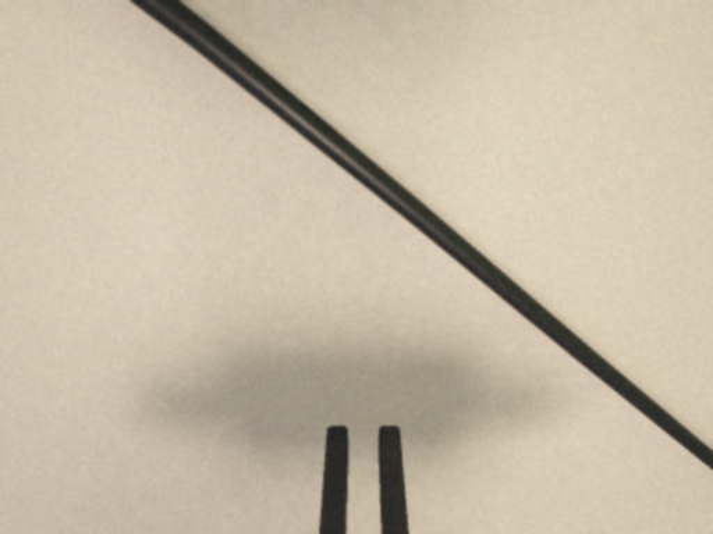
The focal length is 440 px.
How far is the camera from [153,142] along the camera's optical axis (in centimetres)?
9.8

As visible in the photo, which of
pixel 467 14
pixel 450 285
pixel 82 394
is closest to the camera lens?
pixel 467 14

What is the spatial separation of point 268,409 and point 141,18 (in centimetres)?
11.5

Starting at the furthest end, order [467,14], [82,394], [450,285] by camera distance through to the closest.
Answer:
[82,394]
[450,285]
[467,14]

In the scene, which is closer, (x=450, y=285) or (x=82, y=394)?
(x=450, y=285)

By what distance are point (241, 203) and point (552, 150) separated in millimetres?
73

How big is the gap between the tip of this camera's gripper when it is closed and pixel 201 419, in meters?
0.058

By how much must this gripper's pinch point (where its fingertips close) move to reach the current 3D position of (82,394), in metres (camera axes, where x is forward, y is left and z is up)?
(0.011, 0.092, 0.010)

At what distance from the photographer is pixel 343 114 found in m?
0.094

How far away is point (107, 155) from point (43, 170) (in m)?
0.016

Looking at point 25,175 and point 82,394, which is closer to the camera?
point 25,175

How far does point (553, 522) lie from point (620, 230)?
141mm

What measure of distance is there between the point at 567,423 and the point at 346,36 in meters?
0.140

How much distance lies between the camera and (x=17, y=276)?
11.7 centimetres

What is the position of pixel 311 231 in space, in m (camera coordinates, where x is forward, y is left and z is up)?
(0.110, 0.011, 0.009)

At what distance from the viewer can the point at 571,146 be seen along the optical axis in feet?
0.321

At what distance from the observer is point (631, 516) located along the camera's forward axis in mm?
182

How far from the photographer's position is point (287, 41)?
0.087 metres

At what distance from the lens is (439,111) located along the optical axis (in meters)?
0.094

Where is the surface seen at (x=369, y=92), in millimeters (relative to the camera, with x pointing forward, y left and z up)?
(92, -3, 37)

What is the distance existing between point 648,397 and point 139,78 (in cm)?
16.5

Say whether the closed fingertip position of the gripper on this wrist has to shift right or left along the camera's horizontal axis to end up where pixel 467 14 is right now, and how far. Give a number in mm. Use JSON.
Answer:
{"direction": "right", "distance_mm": 19}

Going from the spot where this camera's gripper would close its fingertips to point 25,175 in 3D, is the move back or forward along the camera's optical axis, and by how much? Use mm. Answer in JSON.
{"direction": "back", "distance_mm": 30}

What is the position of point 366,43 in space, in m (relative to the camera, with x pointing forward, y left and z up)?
(0.087, -0.002, 0.045)

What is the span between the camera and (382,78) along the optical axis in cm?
9.0

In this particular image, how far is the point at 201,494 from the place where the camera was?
0.571ft
